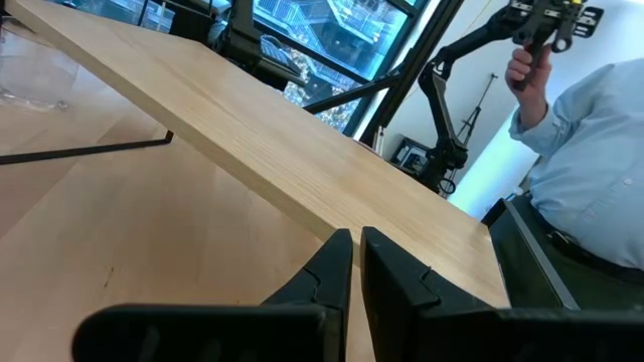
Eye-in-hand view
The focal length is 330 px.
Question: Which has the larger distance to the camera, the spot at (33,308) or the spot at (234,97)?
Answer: the spot at (234,97)

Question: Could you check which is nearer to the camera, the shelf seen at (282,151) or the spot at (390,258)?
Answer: the spot at (390,258)

